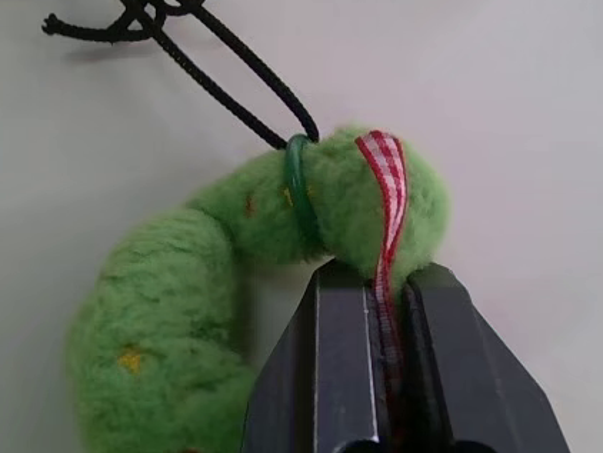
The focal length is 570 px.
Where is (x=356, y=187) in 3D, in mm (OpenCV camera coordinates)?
(9, -6, 90)

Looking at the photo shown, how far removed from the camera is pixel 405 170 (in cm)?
8.9

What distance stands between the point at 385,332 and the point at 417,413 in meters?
0.02

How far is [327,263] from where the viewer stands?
0.307ft

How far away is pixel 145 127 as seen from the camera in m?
0.12

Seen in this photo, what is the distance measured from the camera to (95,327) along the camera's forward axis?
86mm

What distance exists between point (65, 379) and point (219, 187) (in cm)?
4.4

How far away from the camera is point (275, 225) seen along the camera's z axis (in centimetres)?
9.9

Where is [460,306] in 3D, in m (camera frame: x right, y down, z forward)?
(0.022, 0.011, 0.077)

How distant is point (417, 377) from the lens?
2.67 inches

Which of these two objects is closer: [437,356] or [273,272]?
[437,356]

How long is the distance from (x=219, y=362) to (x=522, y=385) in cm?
4.4

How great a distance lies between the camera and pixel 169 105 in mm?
128

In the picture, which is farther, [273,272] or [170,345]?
[273,272]

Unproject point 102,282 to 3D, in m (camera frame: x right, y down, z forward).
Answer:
(-0.032, 0.009, 0.091)

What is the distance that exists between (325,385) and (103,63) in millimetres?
96

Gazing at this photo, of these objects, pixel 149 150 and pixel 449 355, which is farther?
pixel 149 150

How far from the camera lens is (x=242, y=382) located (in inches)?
3.33

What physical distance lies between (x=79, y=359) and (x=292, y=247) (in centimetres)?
3.9

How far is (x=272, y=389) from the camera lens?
70 millimetres
